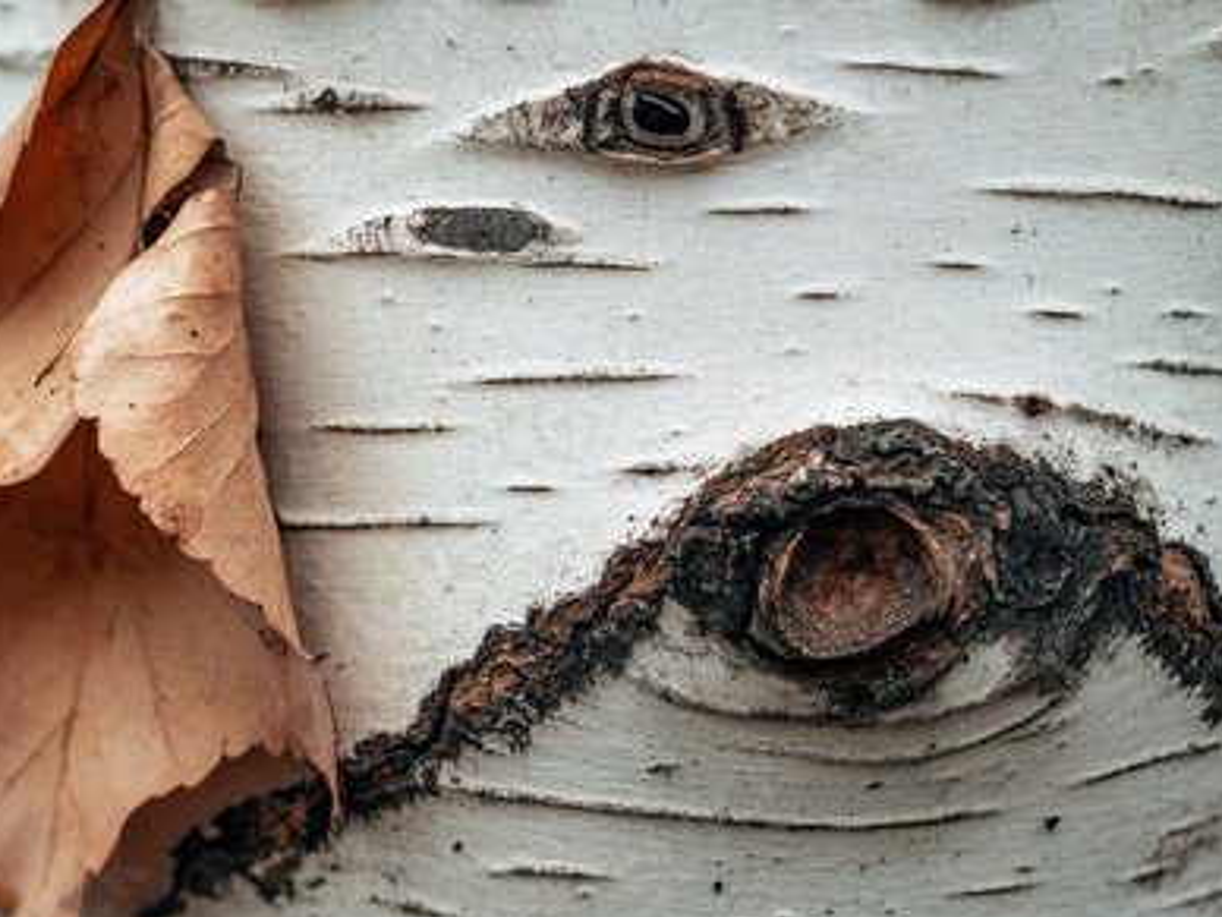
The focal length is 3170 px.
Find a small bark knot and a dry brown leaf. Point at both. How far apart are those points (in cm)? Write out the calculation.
Small bark knot: pixel (867, 581), depth ≈ 32.8 cm
Dry brown leaf: pixel (67, 682), depth ≈ 35.7 cm
Difference across the image ≈ 8.8 cm
Depth difference = 35.7 - 32.8 = 2.9 cm
Distance = sqrt(difference across the image^2 + depth difference^2) = sqrt(8.8^2 + 2.9^2) = 9.3 cm
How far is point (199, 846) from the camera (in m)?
0.36
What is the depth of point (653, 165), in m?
0.33
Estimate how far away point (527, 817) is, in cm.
34.4
